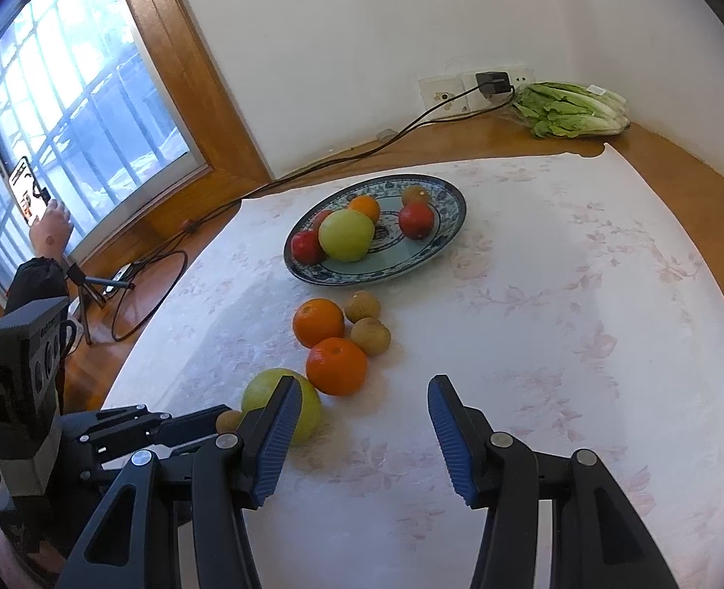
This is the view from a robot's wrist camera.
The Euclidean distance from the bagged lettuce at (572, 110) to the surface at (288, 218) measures 464 mm.
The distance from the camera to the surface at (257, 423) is 85 mm.
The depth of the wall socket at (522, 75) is 448 mm.
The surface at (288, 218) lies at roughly 389 mm from the camera.
